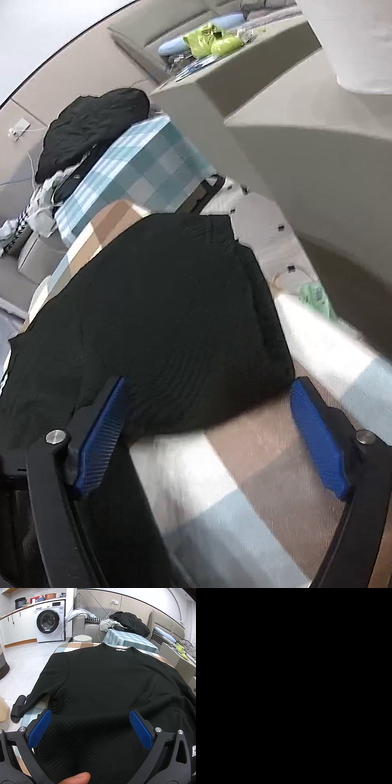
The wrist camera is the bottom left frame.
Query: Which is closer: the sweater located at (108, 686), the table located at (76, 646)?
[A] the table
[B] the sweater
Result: [B] the sweater
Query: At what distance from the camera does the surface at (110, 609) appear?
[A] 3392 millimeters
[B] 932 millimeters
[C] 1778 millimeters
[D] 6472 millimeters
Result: [C] 1778 millimeters
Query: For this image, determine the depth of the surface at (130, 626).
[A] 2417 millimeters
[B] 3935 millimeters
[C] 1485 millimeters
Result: [C] 1485 millimeters
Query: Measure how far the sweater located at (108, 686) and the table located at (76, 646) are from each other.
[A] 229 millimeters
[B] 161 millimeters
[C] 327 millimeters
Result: [C] 327 millimeters
